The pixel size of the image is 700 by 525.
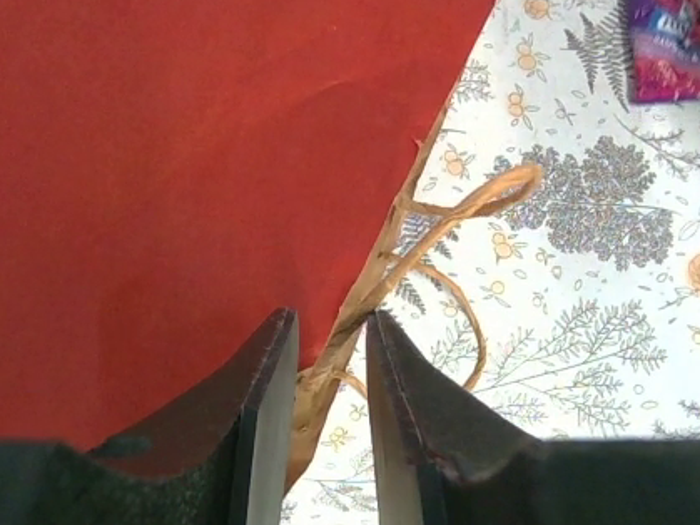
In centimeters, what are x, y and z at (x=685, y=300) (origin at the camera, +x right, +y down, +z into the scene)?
(21.7, 2.4, 41.9)

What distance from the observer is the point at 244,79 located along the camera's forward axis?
23.1cm

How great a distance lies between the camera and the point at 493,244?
0.404 meters

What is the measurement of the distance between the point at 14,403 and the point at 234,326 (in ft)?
0.228

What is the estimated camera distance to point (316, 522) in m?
0.355

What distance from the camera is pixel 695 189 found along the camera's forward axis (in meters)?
0.437

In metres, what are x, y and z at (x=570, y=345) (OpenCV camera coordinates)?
(0.135, 0.050, 0.400)

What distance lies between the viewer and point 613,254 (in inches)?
16.42

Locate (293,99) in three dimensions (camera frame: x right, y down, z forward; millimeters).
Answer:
(-20, -58, 228)

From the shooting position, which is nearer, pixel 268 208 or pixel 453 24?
pixel 268 208

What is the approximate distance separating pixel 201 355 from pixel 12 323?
0.061 meters

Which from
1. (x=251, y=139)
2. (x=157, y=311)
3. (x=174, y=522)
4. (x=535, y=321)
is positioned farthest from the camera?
(x=535, y=321)

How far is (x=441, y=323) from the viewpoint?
0.389 m

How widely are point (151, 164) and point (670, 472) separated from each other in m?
0.207

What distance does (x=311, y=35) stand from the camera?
0.238 m

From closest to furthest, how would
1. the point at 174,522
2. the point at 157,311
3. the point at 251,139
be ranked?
1. the point at 174,522
2. the point at 157,311
3. the point at 251,139

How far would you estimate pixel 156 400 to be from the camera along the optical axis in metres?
0.192

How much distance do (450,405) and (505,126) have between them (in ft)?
1.179

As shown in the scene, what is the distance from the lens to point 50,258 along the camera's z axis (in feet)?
0.680

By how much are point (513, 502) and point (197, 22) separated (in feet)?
0.764

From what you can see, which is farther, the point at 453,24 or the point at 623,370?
the point at 623,370

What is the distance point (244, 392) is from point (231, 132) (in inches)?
5.71

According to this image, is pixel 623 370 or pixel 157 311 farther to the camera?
pixel 623 370
